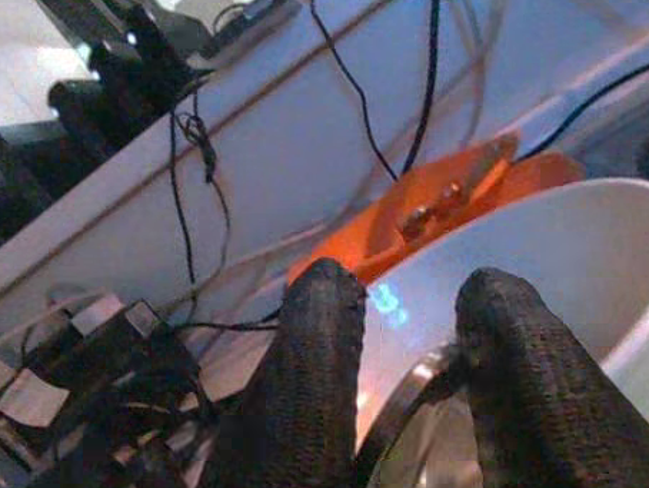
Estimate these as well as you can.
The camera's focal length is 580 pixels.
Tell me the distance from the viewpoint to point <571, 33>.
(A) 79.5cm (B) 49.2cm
B
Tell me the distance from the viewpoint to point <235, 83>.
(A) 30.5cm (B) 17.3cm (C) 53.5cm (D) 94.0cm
C
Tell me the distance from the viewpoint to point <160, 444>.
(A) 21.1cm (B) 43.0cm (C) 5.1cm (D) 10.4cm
B
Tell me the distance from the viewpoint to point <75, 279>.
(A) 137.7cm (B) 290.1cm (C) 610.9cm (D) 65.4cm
D
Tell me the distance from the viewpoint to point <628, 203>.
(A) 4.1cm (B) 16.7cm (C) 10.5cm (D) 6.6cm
B
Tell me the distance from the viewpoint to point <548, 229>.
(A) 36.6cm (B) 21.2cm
B
